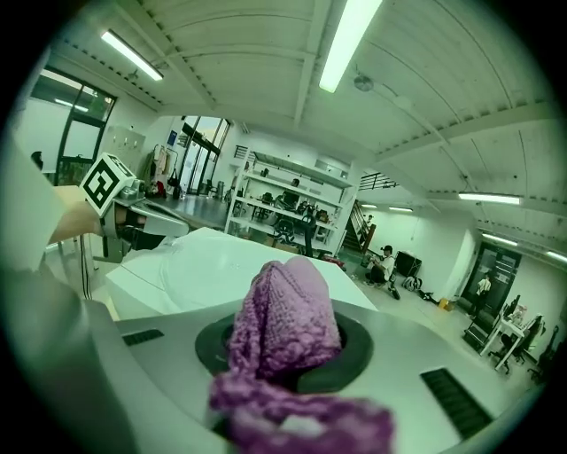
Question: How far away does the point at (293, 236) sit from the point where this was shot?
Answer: 233.7 cm

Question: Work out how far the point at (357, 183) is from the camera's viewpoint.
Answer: 266.0 cm

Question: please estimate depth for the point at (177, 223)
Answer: 18.8 cm

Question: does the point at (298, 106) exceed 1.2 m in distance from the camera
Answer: Yes

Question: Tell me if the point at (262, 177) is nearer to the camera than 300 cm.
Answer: Yes

